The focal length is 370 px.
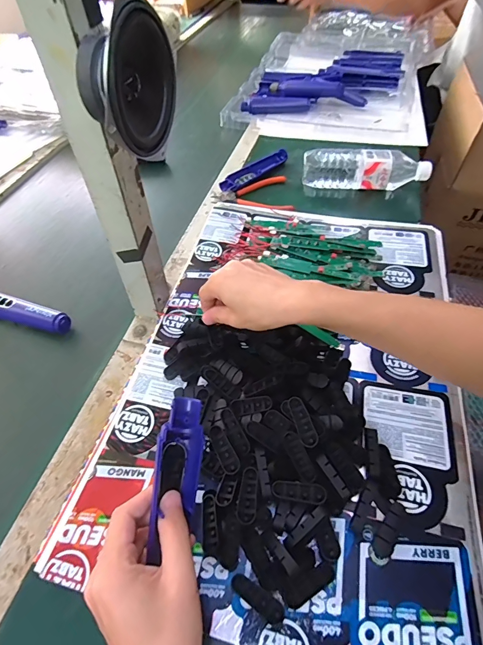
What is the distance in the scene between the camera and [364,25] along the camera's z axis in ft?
4.152

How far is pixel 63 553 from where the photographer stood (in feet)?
1.097

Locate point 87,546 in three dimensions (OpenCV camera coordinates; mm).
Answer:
(-142, 204, 339)

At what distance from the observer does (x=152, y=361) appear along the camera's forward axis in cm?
45.9

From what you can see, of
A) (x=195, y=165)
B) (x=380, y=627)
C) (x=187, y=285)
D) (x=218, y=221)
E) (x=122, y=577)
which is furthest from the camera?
(x=195, y=165)

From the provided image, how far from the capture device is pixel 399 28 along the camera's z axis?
4.012ft

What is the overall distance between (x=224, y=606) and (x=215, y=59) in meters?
1.541

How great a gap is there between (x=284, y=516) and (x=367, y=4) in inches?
52.99

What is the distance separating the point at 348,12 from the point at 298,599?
173.0cm

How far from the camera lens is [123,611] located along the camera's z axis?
0.242 metres

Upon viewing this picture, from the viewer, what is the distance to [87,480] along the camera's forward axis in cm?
37.4

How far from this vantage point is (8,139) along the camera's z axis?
830 mm

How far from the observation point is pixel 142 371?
45.1cm

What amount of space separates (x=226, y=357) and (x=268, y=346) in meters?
0.051

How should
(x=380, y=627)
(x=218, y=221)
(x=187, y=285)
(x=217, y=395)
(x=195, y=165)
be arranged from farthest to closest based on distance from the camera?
1. (x=195, y=165)
2. (x=218, y=221)
3. (x=187, y=285)
4. (x=217, y=395)
5. (x=380, y=627)

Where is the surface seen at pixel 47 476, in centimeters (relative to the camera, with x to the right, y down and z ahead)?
(-20.7, 16.3, 39.0)

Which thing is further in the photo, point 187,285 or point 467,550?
point 187,285

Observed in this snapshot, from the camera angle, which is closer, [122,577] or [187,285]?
[122,577]

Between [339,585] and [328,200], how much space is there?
569 mm

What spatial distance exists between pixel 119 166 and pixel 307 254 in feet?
0.901

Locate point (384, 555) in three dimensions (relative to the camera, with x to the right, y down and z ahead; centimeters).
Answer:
(12.5, 20.4, 33.4)

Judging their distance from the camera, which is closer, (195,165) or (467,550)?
(467,550)

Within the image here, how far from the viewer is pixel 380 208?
0.660 m
